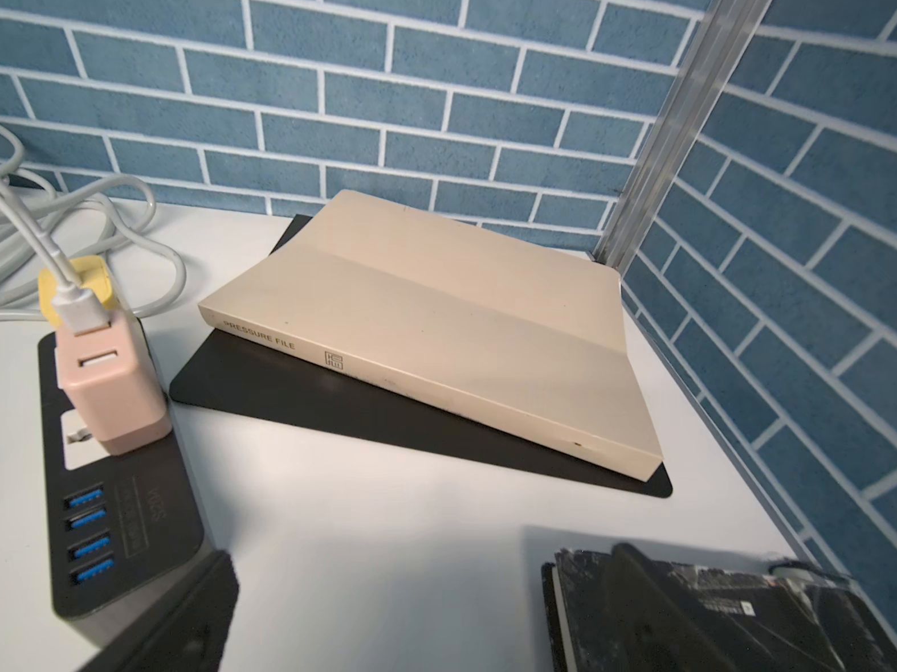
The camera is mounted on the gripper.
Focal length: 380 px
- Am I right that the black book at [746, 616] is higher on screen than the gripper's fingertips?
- No.
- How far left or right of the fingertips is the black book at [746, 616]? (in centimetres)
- Something like 14.2 cm right.
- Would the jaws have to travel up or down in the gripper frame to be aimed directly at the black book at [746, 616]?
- Go down.
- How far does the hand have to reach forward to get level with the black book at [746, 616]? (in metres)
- Around 0.035 m forward.
